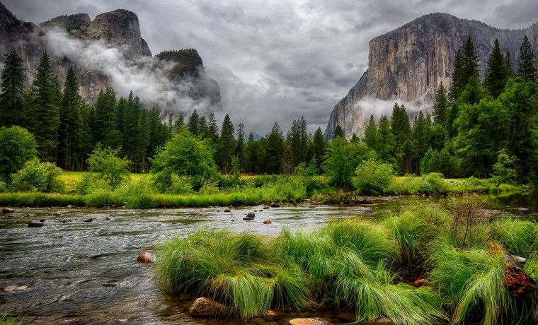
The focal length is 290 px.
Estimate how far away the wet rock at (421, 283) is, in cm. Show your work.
Edge pixels: (413, 284), (428, 281)
Real size: about 27.0 cm
Apparent size = sqrt((428 - 413)^2 + (284 - 281)^2) = 15 px
Depth = focal length * real size / apparent size = 290 * 27.0 / 15 = 522.0 cm
